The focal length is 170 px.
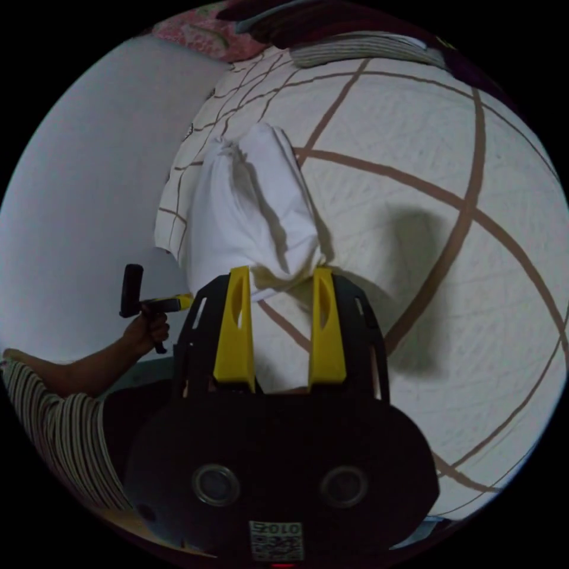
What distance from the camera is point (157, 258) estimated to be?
3.128 feet

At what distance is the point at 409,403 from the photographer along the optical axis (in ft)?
0.451

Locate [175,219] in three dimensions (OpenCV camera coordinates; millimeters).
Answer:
(-555, -359, 687)

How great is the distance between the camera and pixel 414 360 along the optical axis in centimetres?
13.9

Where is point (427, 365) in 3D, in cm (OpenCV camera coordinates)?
(15.2, 8.1, 12.9)

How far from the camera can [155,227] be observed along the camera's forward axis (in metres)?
0.854

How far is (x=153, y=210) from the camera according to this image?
794 millimetres

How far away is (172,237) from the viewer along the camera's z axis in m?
0.721

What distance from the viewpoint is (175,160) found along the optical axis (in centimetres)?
68.7

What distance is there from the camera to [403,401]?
143mm

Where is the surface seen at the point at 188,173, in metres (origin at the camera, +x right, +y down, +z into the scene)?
(-0.459, -0.552, 0.587)

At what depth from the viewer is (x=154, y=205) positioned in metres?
0.780
